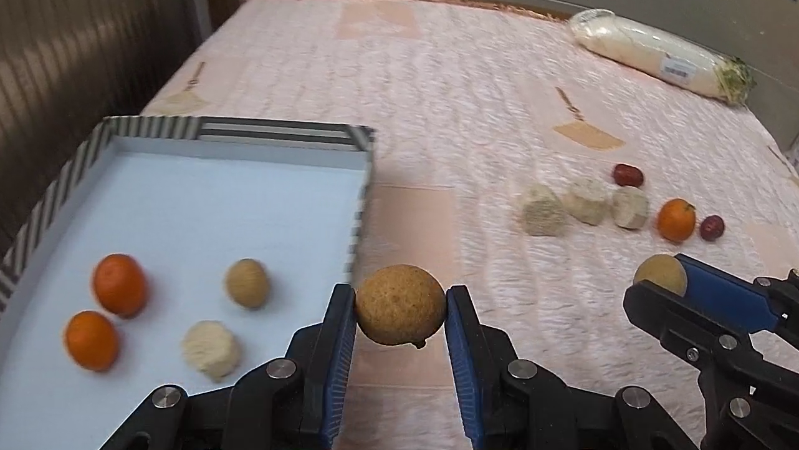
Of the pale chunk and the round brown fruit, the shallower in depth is the round brown fruit.
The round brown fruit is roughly 2.8 cm across.
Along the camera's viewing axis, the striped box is 20.3 cm out.
